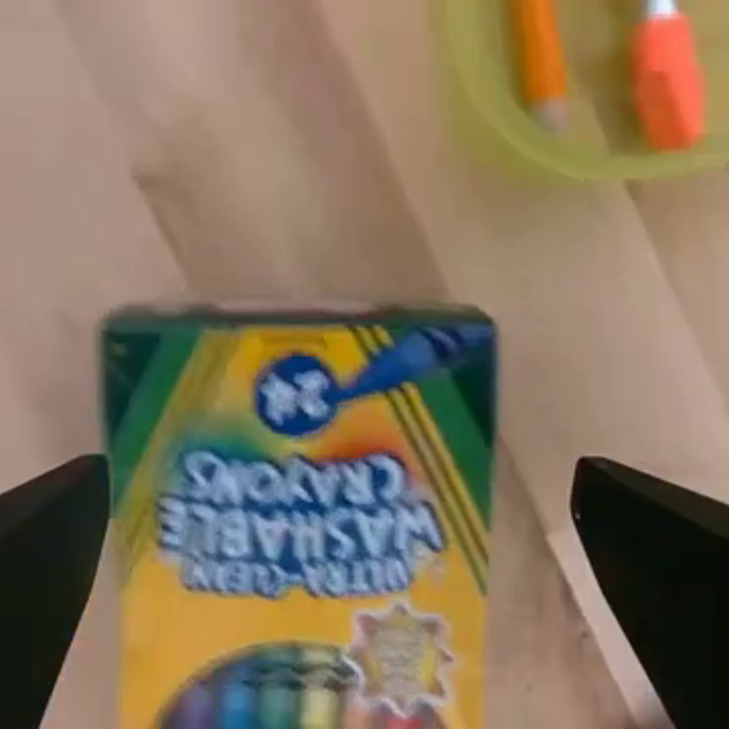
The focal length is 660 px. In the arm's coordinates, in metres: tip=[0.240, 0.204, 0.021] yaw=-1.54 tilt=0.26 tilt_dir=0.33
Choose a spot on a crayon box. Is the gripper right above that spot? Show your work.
Crayon box: pixel (296, 507)
Spot straight below the gripper: (347, 463)
Gap right in the picture ≈ -0.010 m
Gap up in the picture ≈ -0.009 m
Picture right, in the arm's axes = (cos(yaw), sin(yaw)) = (cos(-1.54), sin(-1.54)) = (0.031, -1.000)
Picture up, in the arm's axes = (-sin(yaw), cos(yaw)) = (1.000, 0.031)
Move = gap right * picture right + gap up * picture up = -0.010 * (0.031, -1.000) + (-0.009) * (1.000, 0.031) = (-0.009, 0.010) m
Target = tip + move = (0.240, 0.204) + (-0.009, 0.010) = (0.231, 0.214) m
Distance to move = sqrt((-0.009)^2 + 0.010^2) = 0.013 m
Lined up (within 0.02 m)? 0.013 < 0.02, so yes
